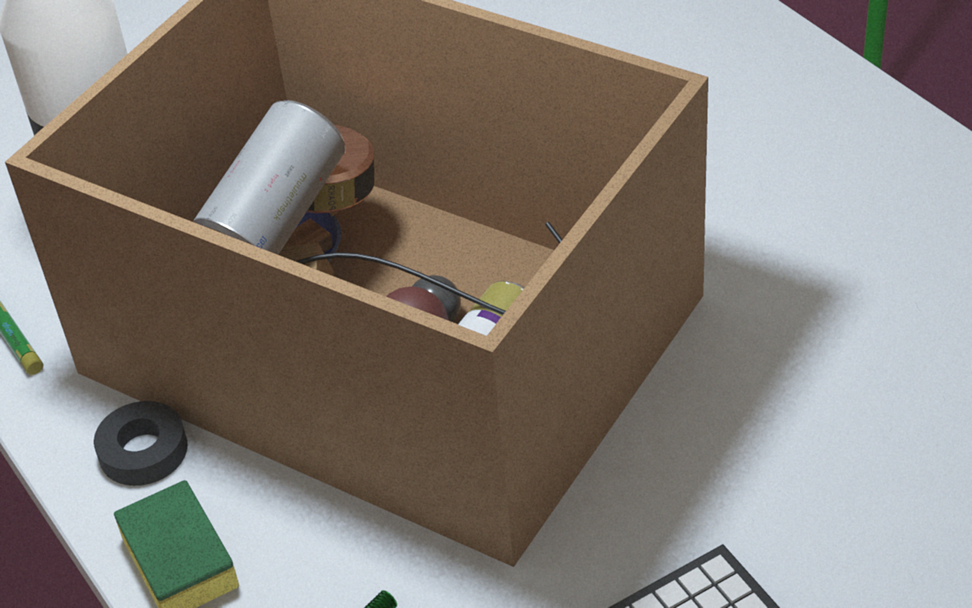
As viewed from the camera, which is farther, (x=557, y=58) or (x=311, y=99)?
(x=311, y=99)

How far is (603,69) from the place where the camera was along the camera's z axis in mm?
1289

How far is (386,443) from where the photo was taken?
47.93 inches

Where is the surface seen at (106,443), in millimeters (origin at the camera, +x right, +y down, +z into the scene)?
(-283, 104, 1319)

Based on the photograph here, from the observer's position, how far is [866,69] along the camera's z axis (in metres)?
1.596

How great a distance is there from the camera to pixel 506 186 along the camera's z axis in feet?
4.704

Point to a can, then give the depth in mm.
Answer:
(275, 177), 1307 mm

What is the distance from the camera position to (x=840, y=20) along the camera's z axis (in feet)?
9.705

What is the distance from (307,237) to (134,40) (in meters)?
0.389

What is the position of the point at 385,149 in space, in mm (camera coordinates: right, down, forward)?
(-85, -130, 1485)

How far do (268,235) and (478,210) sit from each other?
0.762 ft

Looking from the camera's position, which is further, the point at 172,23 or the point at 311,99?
the point at 311,99

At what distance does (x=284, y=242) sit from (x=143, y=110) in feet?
0.494

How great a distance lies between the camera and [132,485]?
131.2 cm

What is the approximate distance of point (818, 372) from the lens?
4.408 feet

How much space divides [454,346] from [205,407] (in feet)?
0.981

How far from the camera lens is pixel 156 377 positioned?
4.373 feet

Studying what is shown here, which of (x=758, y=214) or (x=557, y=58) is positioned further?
(x=758, y=214)
